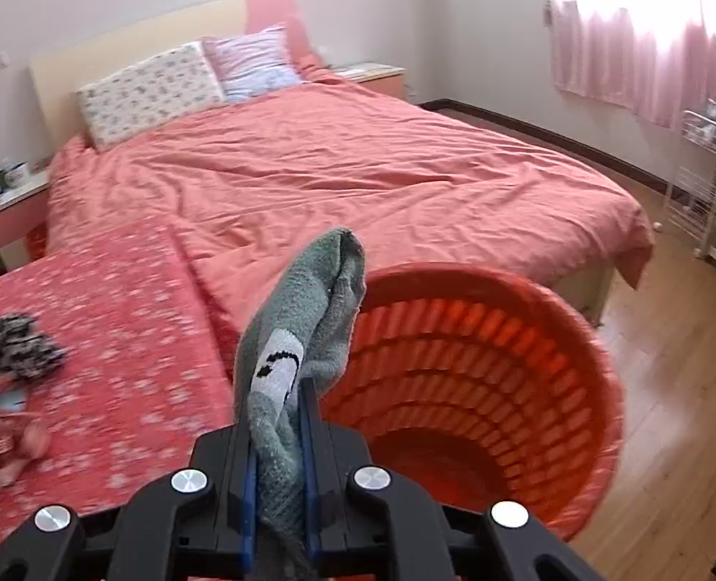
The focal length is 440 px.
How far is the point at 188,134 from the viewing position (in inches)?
64.72

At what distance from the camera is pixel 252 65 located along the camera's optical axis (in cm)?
194.4

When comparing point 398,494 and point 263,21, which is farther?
point 263,21

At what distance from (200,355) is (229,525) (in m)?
0.264

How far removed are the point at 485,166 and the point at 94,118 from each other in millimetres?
1640

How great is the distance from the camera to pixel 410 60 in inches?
106.29

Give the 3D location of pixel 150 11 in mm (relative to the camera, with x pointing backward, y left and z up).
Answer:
(-1720, 975, 1416)

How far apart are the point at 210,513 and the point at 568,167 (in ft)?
3.959

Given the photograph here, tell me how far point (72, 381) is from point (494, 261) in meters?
0.683

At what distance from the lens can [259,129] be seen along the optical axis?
1576 mm

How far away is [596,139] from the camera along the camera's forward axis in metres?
2.125

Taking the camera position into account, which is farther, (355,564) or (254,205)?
(254,205)

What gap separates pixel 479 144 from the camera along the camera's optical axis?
1.240m

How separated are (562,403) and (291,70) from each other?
214.2cm

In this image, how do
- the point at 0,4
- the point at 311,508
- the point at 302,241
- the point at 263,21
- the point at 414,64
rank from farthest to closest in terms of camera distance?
1. the point at 414,64
2. the point at 263,21
3. the point at 0,4
4. the point at 302,241
5. the point at 311,508

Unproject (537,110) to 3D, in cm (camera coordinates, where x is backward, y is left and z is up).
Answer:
(-238.3, -112.1, 106.4)

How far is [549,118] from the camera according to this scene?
2338 millimetres

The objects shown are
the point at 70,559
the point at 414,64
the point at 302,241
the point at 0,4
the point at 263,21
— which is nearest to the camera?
the point at 70,559

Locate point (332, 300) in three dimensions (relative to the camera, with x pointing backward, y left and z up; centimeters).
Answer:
(-12.8, 0.7, -0.3)

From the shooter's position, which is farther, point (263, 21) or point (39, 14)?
point (263, 21)

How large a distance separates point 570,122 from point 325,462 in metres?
2.664

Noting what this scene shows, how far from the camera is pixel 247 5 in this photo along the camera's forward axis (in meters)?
1.921

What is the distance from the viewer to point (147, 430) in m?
0.255
